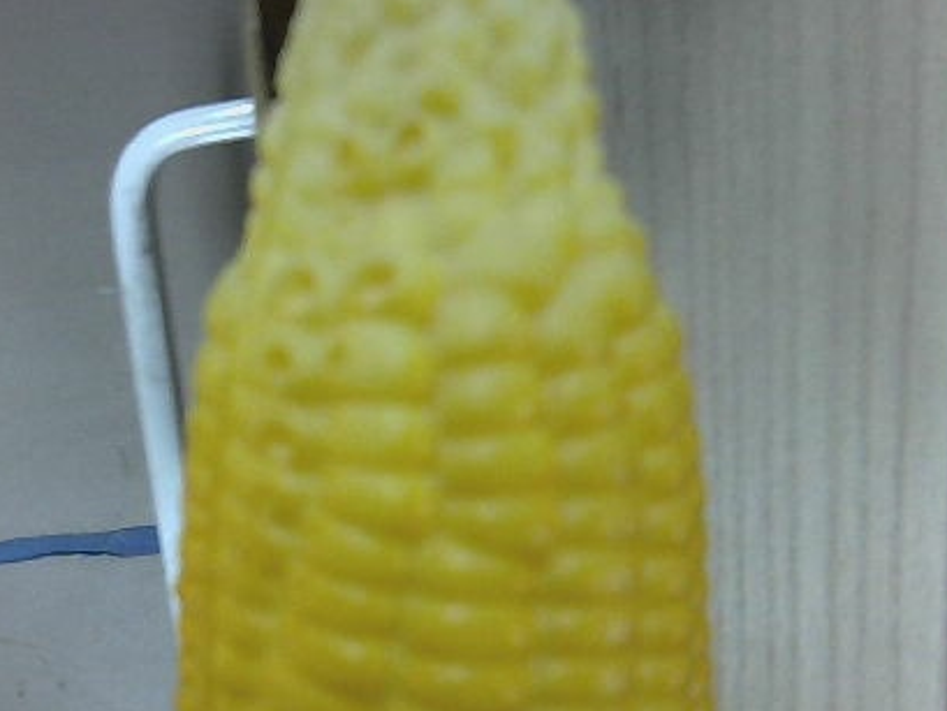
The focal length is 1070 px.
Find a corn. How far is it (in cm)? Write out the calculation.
Pixel: (445, 658)
Edges: (197, 386), (686, 386)
Size in the image = 686 - 197 = 489 px
Real size ≈ 4.5 cm
Depth = focal length * real size / size in the image = 1070 * 4.5 / 489 = 9.8 cm
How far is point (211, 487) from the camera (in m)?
0.102
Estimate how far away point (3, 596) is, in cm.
38.6
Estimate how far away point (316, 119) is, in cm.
9.4
